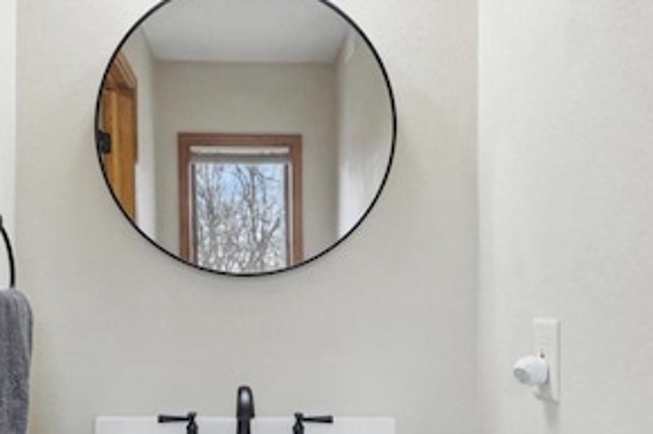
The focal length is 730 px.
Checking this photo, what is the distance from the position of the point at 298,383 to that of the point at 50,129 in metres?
0.78

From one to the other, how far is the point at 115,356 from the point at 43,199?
382mm

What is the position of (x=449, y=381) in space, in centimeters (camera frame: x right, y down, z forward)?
(27, 37, 163)

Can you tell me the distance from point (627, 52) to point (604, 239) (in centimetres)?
25

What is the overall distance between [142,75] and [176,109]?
10 cm

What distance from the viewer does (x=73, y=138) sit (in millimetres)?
1597

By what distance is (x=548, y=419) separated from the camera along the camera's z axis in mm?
1256

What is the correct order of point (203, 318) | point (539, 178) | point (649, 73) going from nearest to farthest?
point (649, 73), point (539, 178), point (203, 318)

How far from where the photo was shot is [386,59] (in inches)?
66.4

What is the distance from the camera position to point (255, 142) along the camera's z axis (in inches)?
64.6

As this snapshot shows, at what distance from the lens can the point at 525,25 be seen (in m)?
1.42

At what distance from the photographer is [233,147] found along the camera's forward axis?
164 cm

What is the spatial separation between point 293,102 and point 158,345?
614 mm

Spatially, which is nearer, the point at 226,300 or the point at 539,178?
the point at 539,178

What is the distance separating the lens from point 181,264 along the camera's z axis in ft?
5.21

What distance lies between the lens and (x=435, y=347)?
163cm

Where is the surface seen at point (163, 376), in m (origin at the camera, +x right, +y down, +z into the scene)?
(-0.36, 0.35, 1.56)

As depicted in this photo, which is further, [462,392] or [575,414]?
[462,392]

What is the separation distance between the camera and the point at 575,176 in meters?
1.19

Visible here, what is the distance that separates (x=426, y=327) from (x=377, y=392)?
18cm

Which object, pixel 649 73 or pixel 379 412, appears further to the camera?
pixel 379 412

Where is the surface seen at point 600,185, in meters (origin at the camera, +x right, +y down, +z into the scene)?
(0.38, -0.04, 1.10)

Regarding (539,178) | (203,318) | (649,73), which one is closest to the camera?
(649,73)
